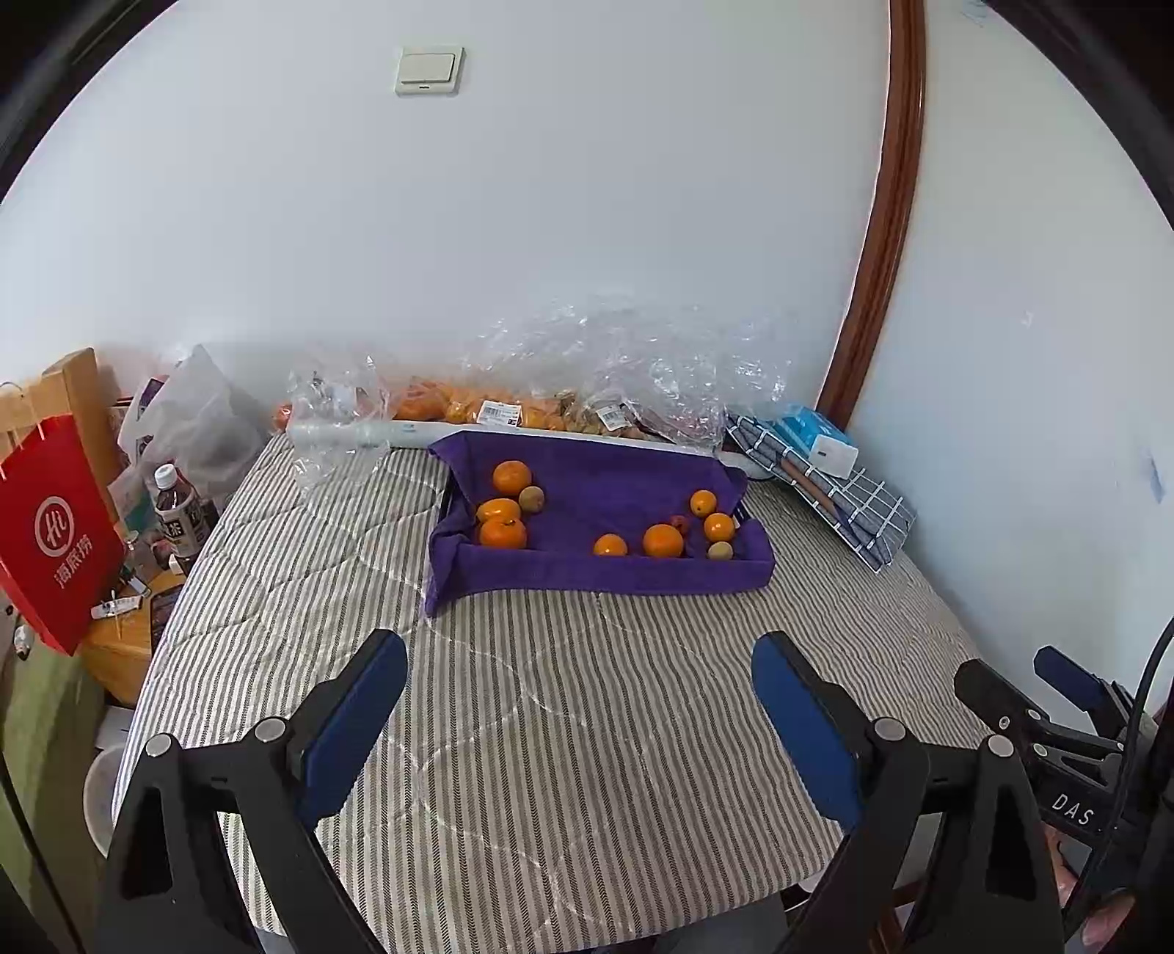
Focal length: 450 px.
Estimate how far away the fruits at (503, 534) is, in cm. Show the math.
Real span ~ 4.4 cm
Endpoints: (478, 534), (527, 534)
Span in pixels = 527 - 478 = 49 px
Distance = focal length * real span / span in pixels = 450 * 4.4 / 49 = 40.4 cm
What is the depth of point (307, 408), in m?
0.441
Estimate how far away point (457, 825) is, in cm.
21.8
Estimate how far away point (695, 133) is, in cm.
48.4
